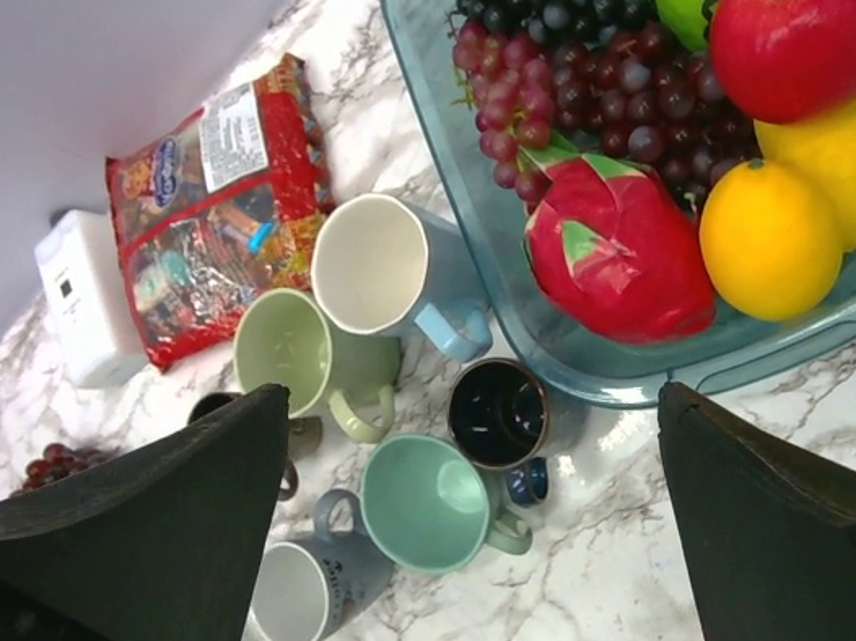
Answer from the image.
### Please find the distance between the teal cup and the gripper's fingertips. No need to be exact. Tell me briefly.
About 33 centimetres.

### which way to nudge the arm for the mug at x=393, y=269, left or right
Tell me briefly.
Left, I think.

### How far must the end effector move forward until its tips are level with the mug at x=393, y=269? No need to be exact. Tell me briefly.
Close to 20 centimetres.

